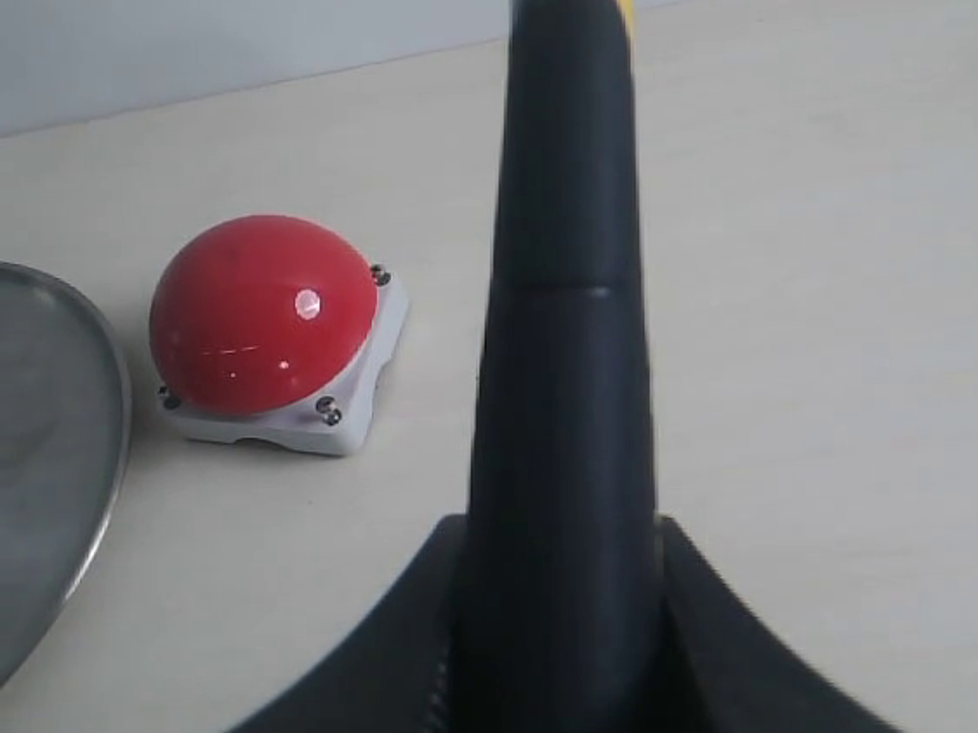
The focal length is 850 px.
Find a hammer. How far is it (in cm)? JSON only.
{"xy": [567, 351], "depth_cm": 9.1}
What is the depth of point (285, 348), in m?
0.328
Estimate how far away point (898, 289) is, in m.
0.362
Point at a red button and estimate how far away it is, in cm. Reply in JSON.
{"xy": [266, 316], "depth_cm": 32.5}
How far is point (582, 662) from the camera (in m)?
0.077
